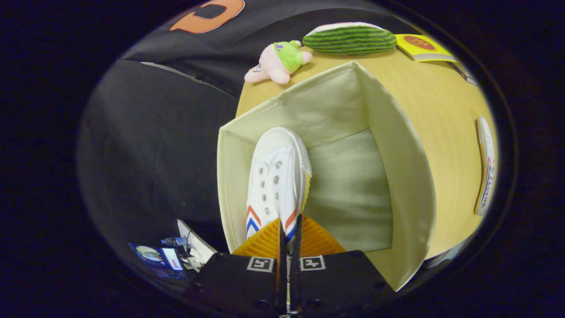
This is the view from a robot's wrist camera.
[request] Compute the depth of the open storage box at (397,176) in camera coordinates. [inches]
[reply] 5.3 inches.
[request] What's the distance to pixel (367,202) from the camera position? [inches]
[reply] 8.1 inches.
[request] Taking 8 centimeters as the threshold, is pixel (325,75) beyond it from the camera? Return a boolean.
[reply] True
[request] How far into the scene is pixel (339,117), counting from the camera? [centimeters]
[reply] 19.2 centimeters.
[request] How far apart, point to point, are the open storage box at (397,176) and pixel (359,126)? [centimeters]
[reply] 12.5 centimeters.
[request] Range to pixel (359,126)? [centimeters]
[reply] 21.8 centimeters.
